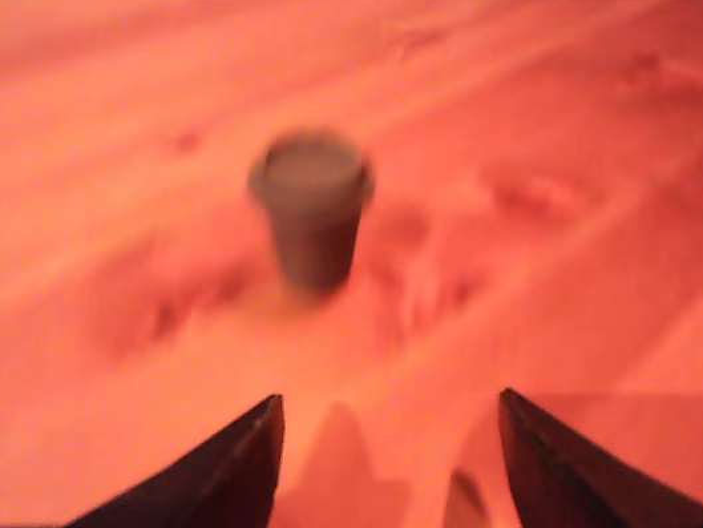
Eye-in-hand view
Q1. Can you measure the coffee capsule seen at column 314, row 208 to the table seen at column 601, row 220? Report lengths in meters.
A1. 0.113 m.

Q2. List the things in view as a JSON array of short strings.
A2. ["small dark cup-shaped capsule", "wood-grained surface", "two dark gripper fingers"]

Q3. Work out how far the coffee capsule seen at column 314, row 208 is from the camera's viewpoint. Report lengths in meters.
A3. 0.163 m.

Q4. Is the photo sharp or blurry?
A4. The photo is blurry, with soft edges throughout.

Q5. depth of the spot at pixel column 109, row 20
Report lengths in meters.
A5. 0.339 m.

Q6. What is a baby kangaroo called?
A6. A joey

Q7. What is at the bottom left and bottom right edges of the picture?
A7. They are the dark fingers of the gripper.

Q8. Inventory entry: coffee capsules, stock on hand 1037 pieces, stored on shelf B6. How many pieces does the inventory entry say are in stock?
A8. The entry says 1037 pieces are in stock.

